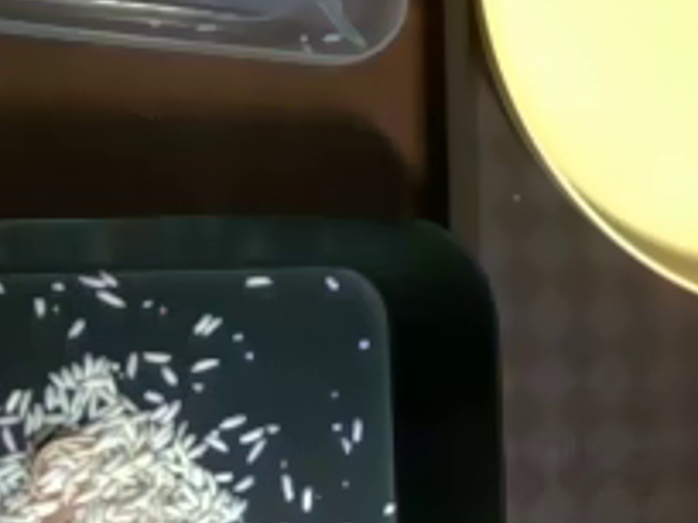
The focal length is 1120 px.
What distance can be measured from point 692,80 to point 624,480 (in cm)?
11.2

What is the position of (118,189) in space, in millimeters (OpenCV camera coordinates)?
(-57, -18, 268)

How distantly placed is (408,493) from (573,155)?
10.0 centimetres

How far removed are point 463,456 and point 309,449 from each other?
0.038m

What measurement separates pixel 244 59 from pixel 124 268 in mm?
62

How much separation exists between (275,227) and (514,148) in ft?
0.259

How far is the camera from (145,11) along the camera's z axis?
0.880 ft

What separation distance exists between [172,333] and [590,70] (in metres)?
0.134

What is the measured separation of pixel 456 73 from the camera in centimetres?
29.7

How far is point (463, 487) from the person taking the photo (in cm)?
27.3

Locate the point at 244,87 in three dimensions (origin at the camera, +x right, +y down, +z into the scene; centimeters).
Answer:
(-2.7, -4.4, 28.0)

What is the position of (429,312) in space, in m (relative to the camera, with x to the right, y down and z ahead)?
(0.019, 0.013, 0.275)

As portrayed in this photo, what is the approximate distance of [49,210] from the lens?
0.861 ft

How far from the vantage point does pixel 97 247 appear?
25.4 cm

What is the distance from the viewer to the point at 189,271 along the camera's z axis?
271 mm

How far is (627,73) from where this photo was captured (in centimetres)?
31.3

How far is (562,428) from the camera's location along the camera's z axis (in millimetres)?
302

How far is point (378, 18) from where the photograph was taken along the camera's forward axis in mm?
288
